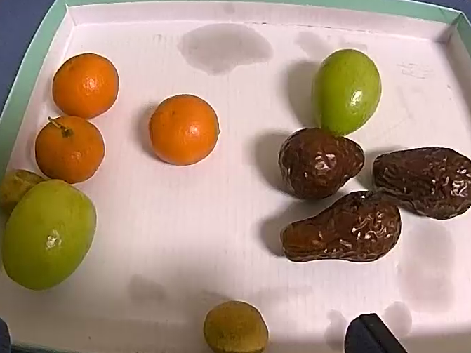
Input: Tracing a straight line with your finger from the small olive-coloured fruit at (x=236, y=331) toward the large green fruit at (x=49, y=230), do you move right or left?
Output: left
Input: Which direction would be a mistaken instruction for sliding from the large green fruit at (x=49, y=230) over to the small olive-coloured fruit at (x=236, y=331) in this image, right or left?
Output: left
